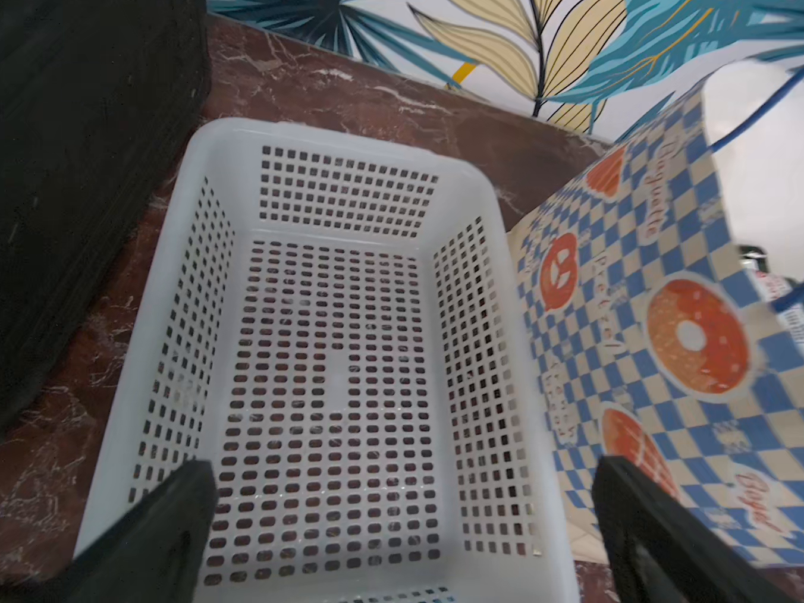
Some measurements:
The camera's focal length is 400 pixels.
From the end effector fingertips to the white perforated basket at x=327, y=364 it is two hundred seventy-one millimetres.
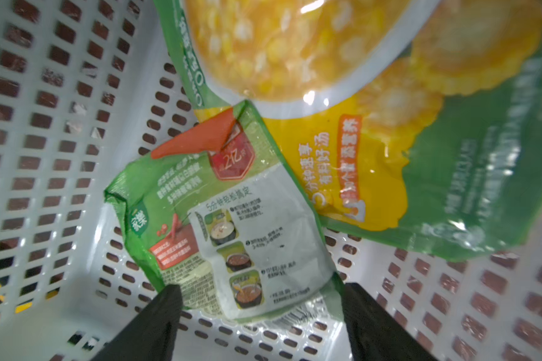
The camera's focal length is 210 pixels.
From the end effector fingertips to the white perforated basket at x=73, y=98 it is one hundred thirty-four millimetres.
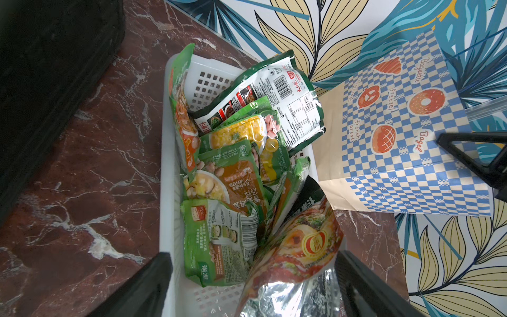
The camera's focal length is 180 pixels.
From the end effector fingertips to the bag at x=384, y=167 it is two hundred seventy-six millimetres.
